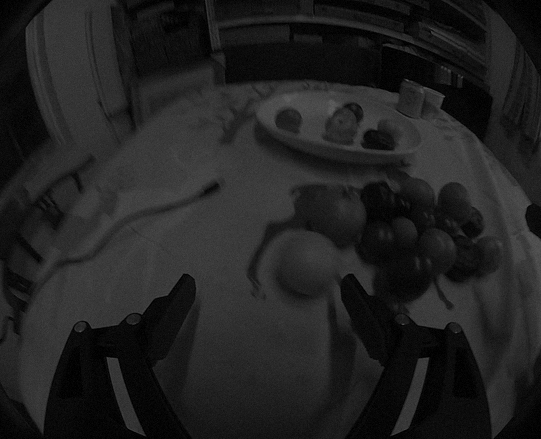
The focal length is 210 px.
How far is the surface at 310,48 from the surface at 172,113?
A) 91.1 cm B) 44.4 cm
A)
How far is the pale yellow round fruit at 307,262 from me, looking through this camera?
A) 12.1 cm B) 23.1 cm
A)
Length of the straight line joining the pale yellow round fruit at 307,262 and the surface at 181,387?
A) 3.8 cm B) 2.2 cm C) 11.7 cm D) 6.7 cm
C)
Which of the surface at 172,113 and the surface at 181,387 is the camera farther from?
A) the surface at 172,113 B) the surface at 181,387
A)
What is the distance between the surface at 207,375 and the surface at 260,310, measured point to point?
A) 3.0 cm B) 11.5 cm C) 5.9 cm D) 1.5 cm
C)
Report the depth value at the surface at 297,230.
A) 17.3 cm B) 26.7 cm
A)
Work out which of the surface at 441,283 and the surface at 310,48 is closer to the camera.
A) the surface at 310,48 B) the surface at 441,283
B)
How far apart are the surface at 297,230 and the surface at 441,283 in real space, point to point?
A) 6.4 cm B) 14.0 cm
B)
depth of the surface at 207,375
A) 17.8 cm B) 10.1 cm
B)
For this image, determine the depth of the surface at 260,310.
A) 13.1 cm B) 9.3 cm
A)
